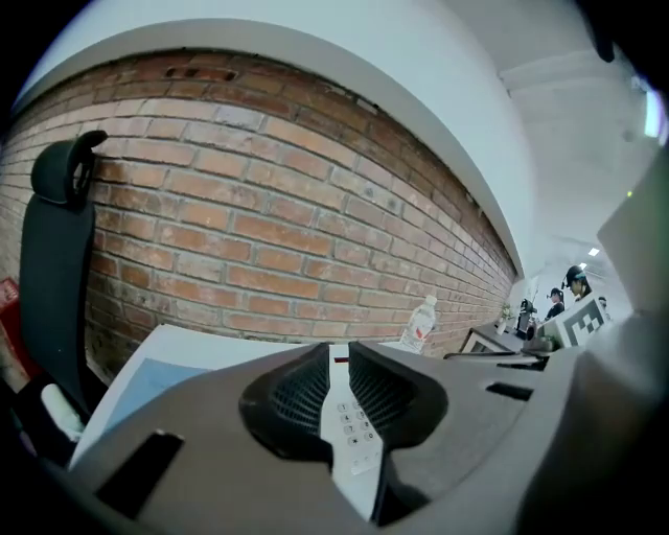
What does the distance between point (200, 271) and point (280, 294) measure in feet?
0.656

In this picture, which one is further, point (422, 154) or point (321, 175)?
point (422, 154)

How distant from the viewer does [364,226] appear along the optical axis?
0.422 meters

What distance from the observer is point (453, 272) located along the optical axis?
0.651 metres

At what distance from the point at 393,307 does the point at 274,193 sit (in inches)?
20.25

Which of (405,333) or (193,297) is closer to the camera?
(193,297)

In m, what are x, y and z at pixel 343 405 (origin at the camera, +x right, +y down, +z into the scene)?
(0.017, 0.303, 0.276)

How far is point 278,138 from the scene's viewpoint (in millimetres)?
290

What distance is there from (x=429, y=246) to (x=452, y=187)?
0.925ft

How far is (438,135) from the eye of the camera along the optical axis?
12.71 inches

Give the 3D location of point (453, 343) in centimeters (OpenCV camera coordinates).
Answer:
(81.1, 53.1, 87.9)

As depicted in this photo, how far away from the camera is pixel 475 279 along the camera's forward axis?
786 mm

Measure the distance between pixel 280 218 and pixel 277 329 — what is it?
289mm

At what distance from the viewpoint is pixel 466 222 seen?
2.027ft

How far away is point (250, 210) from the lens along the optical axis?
311 mm

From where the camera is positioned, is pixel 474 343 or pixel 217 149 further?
pixel 474 343

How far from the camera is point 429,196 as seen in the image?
48.9 centimetres
